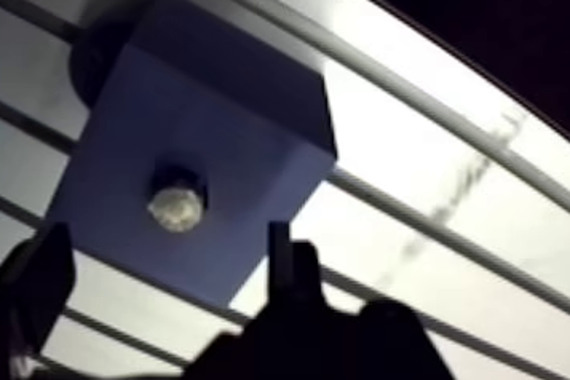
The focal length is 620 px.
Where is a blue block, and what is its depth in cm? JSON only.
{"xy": [209, 107], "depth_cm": 18.1}
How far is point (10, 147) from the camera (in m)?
0.268
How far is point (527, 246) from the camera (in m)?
0.295
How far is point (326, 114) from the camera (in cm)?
21.4
